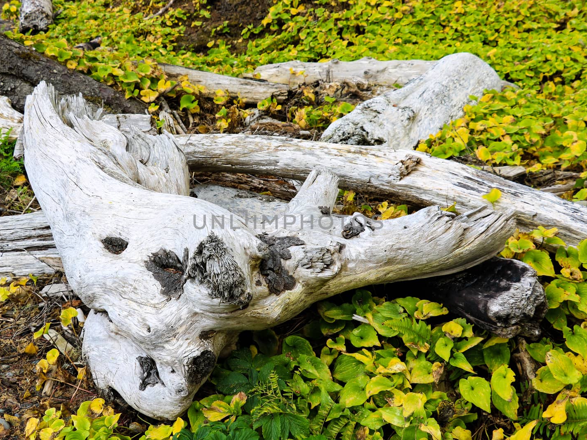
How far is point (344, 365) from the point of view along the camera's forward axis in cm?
250

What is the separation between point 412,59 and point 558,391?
546cm

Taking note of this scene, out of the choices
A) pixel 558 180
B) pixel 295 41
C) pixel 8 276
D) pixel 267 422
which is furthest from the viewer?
pixel 295 41

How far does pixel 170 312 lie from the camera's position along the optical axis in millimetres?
2214

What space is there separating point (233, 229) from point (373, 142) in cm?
253

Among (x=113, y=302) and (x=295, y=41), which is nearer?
(x=113, y=302)

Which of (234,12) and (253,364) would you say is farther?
(234,12)

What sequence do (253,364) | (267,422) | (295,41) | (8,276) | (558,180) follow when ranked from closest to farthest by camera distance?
(267,422), (253,364), (8,276), (558,180), (295,41)

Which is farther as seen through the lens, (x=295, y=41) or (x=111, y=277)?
(x=295, y=41)

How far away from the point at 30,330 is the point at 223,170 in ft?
6.75

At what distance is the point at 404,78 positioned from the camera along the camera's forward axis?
597 cm

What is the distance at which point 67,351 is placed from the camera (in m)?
2.82

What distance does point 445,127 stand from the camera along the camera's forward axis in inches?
179

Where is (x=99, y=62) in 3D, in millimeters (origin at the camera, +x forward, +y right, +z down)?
(4964, -2383, -1930)

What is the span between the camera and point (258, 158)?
3.77 m

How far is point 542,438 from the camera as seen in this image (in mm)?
2258

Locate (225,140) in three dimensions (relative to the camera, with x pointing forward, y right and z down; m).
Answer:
(3.91, -0.66, -0.77)

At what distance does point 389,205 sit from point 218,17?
6588 mm

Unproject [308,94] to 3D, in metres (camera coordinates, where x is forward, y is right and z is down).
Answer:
(5.34, 0.19, -1.65)

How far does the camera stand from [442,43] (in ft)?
23.0

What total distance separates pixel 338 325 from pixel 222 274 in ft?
3.36

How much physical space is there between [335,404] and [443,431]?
1.99 feet

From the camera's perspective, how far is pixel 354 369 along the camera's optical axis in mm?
2464
